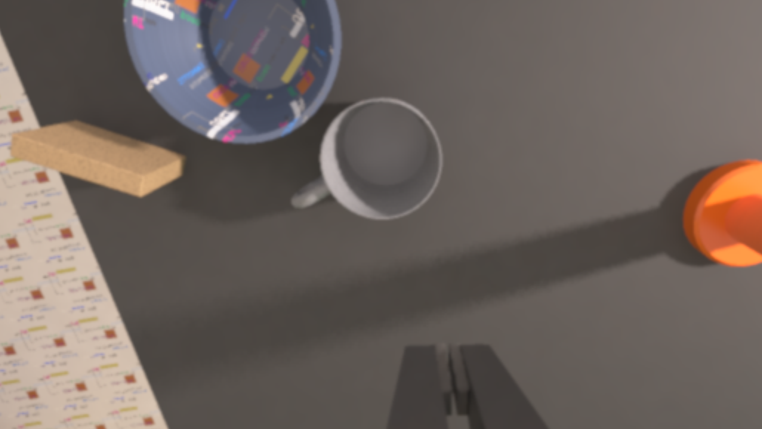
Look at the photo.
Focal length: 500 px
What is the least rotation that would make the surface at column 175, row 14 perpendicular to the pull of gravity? 63°
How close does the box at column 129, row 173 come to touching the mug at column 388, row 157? 10.1 centimeters
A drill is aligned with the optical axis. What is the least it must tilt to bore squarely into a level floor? 18°
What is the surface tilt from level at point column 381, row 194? 81°
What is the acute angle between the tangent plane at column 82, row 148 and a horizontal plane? 89°
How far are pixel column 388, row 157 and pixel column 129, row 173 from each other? 19.4 centimeters
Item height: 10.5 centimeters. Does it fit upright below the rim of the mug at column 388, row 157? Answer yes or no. no
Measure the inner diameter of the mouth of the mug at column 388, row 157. 8.4 centimeters
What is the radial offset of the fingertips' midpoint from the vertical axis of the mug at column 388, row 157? 3.0 centimeters
